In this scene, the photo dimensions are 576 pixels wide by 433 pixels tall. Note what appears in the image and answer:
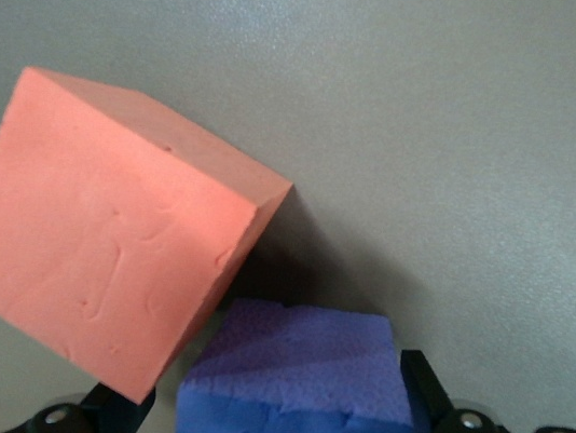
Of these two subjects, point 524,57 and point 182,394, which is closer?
point 182,394

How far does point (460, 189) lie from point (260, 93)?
0.254 feet

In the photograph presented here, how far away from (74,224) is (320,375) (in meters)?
0.074

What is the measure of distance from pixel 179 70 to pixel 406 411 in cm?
13.0

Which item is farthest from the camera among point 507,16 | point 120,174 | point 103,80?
point 103,80

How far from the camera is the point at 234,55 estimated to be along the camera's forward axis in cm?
14.5

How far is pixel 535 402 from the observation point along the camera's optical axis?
153mm

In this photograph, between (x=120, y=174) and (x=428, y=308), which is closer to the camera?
(x=120, y=174)

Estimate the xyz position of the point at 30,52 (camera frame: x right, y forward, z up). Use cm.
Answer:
(-9.3, 15.4, 6.0)

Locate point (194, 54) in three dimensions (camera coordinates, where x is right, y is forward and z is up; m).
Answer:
(-0.033, 0.147, 0.057)

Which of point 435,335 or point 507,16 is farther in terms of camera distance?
point 435,335

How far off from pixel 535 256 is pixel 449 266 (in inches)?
1.18

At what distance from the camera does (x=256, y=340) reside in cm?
12.9

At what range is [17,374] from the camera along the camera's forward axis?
0.181 meters

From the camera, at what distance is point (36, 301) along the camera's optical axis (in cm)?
10.3

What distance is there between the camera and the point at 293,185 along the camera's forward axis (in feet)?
0.494

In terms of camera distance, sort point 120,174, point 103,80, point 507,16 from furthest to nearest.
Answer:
point 103,80
point 507,16
point 120,174

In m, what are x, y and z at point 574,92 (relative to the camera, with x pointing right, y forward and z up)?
(0.094, 0.133, 0.041)

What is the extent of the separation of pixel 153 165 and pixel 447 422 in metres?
0.095

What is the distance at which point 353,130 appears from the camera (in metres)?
0.144

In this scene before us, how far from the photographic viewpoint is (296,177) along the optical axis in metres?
0.150

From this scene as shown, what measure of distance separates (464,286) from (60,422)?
13.0 centimetres

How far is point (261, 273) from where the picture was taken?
0.158 m
